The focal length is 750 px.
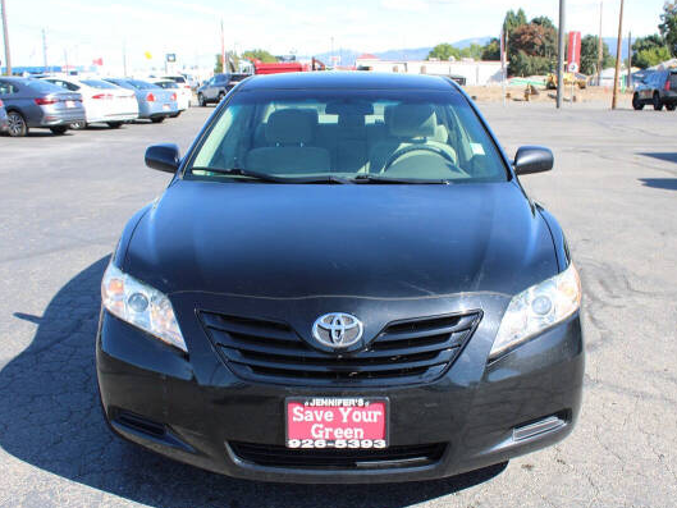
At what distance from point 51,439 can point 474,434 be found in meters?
1.84

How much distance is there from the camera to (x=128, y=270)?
283 cm

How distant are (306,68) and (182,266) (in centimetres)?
3748

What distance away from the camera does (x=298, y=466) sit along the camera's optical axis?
2.50 meters

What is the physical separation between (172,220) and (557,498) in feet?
6.18

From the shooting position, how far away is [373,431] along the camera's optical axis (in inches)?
95.4

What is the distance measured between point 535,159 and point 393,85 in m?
1.00

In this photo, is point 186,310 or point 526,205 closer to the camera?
point 186,310

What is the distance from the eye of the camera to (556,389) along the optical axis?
2.61 metres

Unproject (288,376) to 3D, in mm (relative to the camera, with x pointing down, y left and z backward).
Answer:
(396, 161, -2435)

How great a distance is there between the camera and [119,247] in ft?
10.1

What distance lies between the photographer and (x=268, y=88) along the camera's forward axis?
459 centimetres

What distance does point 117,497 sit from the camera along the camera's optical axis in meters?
2.79

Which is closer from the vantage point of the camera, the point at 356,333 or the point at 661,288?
the point at 356,333

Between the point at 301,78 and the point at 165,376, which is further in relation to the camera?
the point at 301,78

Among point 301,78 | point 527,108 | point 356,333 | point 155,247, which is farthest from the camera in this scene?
point 527,108

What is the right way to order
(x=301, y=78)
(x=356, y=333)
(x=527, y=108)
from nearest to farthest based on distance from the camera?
(x=356, y=333)
(x=301, y=78)
(x=527, y=108)

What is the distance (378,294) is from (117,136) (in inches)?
743

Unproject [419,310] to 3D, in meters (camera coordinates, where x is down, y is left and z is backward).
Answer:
(0.19, -0.27, -2.48)

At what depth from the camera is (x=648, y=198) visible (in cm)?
955

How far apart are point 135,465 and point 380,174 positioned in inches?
71.1

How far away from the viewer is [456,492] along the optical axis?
282 cm

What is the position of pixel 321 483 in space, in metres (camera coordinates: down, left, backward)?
(0.76, 0.05, -2.50)
